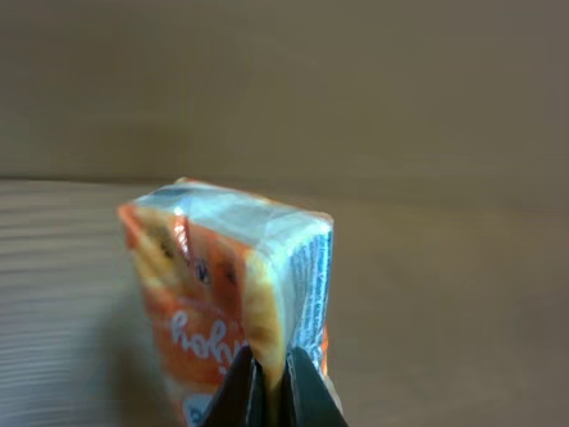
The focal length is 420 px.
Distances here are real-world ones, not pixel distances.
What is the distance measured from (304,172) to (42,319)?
0.610 ft

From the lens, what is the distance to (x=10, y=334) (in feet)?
0.635

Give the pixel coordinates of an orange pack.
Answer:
[224,298]

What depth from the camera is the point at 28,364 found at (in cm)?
19.1

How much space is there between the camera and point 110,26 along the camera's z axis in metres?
0.185

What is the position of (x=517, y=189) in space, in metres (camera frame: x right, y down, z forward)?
(0.218, -0.023, 0.394)

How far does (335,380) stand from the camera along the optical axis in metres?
0.244

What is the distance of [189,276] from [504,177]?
1.213 feet

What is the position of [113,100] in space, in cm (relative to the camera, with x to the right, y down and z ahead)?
(-9.4, -6.2, 22.5)

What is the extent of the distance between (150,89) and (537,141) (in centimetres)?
35.7

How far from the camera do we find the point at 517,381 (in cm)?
29.4

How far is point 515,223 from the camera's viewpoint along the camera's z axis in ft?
1.217

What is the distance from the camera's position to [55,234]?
8.71 inches

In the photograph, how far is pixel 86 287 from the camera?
21.5cm

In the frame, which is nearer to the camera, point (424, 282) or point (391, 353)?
point (391, 353)

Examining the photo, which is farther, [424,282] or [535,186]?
[535,186]

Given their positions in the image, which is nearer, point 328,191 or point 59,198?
point 59,198

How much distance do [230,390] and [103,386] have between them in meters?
0.159
